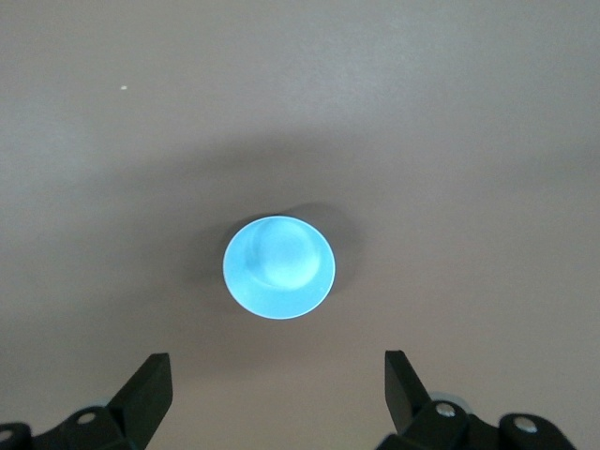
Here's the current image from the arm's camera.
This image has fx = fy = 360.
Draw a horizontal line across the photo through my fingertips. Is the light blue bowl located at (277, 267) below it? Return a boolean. False.
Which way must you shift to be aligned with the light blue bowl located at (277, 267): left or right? Left.
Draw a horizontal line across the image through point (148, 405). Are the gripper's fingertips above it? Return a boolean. True.
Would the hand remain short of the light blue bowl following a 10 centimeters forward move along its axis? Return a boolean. True
